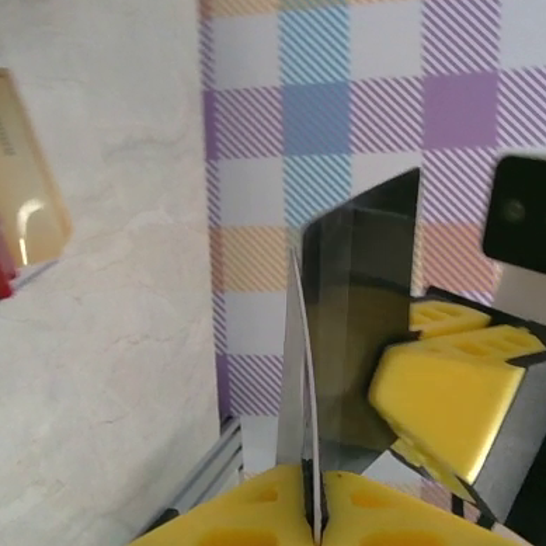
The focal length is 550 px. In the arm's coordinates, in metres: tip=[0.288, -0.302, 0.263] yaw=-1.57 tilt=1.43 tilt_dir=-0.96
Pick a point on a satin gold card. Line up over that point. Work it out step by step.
Satin gold card: at (7, 164)
Where the gripper would land: left of the image
Offset right in the image ~ 0.117 m
Offset up in the image ~ 0.120 m
Image right, in the arm's axes = (cos(yaw), sin(yaw)) = (cos(-1.57), sin(-1.57)) = (0.001, -1.000)
Image up, in the arm's axes = (-sin(yaw), cos(yaw)) = (1.000, 0.001)
Move = offset right * image right + offset up * image up = 0.117 * (0.001, -1.000) + 0.120 * (1.000, 0.001) = (0.120, -0.117) m
New position = tip + move = (0.288, -0.302) + (0.120, -0.117) = (0.408, -0.419) m
Length of the move = sqrt(0.120**2 + (-0.117)**2) = 0.168 m
Lined up before moving (within 0.02 m)? 0.168 >= 0.02, so no
